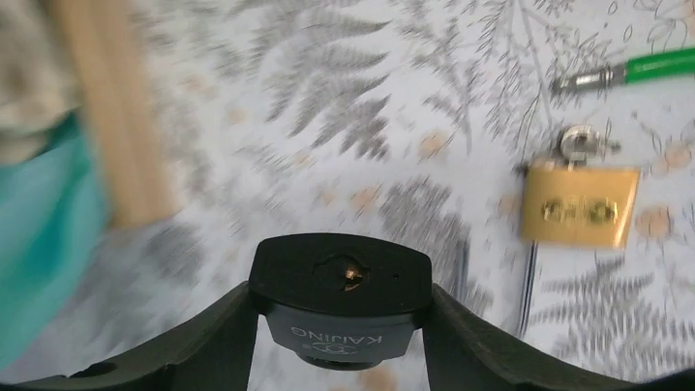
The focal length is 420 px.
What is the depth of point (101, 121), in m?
0.277
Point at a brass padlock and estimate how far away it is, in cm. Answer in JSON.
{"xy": [577, 197], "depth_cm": 23.1}
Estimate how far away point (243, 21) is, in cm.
27.8
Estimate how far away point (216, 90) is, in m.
0.297
